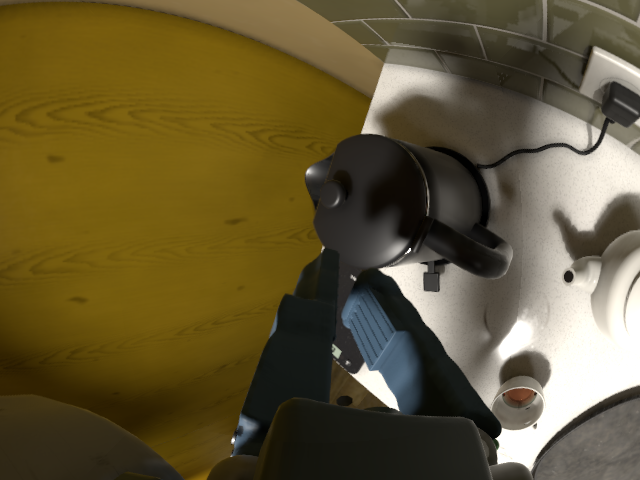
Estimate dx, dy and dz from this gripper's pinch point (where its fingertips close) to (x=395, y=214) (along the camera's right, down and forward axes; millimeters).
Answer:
(49, -40, 39)

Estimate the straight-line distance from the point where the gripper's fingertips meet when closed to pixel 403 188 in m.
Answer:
0.087

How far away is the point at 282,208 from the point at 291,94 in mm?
328

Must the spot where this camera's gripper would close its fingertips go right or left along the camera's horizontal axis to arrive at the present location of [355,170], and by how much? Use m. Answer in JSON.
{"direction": "right", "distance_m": 0.022}

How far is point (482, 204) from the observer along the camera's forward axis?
0.311 meters

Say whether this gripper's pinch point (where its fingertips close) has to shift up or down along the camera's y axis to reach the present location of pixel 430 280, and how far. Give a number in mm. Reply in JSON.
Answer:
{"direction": "down", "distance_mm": 38}

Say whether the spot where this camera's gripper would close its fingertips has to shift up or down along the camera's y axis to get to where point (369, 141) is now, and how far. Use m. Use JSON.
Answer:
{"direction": "up", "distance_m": 0.101}

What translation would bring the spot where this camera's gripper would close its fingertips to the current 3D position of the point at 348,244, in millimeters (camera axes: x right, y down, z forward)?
(17, -17, 71)

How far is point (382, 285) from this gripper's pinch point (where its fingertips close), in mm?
37

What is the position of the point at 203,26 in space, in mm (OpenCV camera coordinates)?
(-228, -418, 346)

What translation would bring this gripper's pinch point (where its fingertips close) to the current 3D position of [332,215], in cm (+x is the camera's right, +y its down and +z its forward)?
(0.4, -4.2, 7.9)

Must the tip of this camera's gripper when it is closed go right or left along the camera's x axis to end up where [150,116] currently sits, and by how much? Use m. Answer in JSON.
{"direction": "left", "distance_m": 0.333}

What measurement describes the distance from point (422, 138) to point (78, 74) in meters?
0.609

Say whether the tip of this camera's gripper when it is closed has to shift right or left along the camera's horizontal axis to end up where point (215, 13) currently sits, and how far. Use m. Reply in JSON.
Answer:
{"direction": "left", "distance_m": 0.189}

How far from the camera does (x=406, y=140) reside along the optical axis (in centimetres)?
39.2

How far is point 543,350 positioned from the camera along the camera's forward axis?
0.258 meters

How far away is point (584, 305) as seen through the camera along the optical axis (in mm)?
216

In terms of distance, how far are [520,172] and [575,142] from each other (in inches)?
4.04

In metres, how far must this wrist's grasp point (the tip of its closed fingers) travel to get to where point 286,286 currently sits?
0.835

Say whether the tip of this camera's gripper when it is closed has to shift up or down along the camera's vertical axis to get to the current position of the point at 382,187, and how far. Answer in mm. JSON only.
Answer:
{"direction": "up", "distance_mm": 61}
